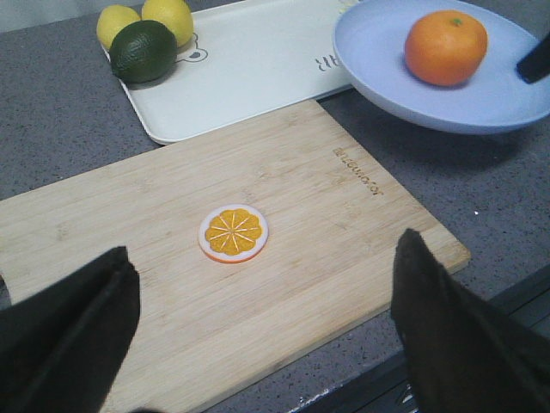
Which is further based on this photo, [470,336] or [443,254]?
[443,254]

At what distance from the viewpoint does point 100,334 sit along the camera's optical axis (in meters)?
0.086

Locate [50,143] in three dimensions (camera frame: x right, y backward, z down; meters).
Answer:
(-0.238, -0.449, -0.047)

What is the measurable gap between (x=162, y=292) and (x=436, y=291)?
10.12 inches

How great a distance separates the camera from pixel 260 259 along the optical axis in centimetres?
33.1

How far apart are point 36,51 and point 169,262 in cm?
43.1

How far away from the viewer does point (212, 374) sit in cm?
27.2

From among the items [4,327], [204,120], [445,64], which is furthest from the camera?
[204,120]

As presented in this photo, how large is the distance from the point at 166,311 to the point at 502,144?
36.2 cm

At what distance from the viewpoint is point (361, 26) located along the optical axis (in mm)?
450

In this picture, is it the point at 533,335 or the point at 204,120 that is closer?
the point at 533,335

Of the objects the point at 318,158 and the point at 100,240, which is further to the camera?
the point at 318,158

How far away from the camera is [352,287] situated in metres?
0.314

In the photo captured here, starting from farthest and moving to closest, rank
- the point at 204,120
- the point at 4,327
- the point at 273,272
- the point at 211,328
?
the point at 204,120 > the point at 273,272 > the point at 211,328 > the point at 4,327

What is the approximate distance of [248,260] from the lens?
33.0 centimetres

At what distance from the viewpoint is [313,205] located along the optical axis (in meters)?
0.369

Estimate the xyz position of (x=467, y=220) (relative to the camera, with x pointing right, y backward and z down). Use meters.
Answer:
(0.168, -0.370, 0.029)

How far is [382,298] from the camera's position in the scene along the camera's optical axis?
1.010 ft

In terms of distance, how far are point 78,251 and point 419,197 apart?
0.296 m

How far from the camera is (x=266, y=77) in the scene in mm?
531

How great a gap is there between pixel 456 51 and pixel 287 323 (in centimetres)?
28.4

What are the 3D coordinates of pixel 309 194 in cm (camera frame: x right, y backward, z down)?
(3.1, -37.8, 0.6)

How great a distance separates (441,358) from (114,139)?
428 millimetres
